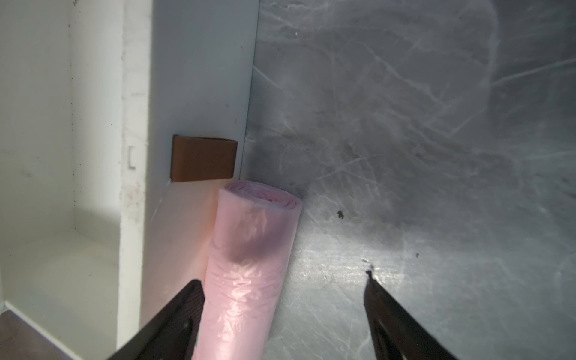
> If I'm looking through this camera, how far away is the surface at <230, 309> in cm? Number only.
11.8
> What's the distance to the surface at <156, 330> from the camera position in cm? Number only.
6.5
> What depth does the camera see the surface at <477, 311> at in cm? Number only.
11.5
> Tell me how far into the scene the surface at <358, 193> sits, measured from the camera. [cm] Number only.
12.8
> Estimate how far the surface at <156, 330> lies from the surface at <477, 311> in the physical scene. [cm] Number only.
16.3
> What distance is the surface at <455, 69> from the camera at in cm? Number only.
10.5
